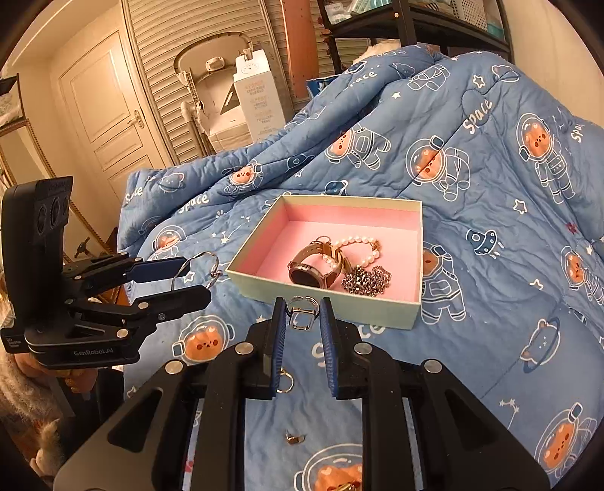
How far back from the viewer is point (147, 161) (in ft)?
5.736

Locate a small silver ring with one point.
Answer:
(302, 313)

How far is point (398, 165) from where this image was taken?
1.037ft

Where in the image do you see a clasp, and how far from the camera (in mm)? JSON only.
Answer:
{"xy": [295, 438], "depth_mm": 141}

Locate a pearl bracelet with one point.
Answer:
(359, 246)

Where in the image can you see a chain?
[366, 281]

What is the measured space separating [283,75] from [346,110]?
1.263 meters

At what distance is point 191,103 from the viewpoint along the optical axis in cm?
109.3

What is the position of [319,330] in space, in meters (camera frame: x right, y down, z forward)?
(0.018, 0.086, 0.218)

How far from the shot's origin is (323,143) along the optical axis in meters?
0.406

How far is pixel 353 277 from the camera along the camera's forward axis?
24.8cm

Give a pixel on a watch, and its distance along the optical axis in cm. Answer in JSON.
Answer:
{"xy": [311, 270], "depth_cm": 23.2}

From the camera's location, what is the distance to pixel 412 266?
0.249 metres

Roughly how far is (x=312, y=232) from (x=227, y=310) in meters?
0.159

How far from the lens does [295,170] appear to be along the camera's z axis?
0.431 metres

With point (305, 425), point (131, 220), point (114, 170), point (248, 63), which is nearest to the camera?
point (305, 425)

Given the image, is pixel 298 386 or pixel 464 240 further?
pixel 464 240

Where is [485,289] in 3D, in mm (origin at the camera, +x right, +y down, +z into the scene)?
(204, 51, 195)

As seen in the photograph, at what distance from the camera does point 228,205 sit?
1.431ft

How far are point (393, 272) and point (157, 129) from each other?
5.394ft

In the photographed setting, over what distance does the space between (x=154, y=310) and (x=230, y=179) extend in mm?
356

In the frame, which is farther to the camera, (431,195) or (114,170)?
(114,170)
